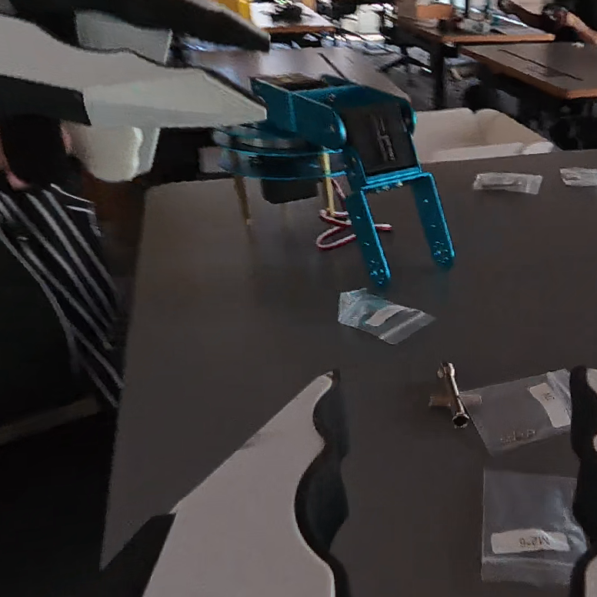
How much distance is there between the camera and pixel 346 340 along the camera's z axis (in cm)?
37.3

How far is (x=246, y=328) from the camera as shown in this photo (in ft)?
1.313

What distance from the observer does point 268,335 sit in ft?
1.275

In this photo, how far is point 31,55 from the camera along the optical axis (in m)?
0.272

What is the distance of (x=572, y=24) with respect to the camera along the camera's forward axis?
3.945m

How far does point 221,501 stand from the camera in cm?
9.6
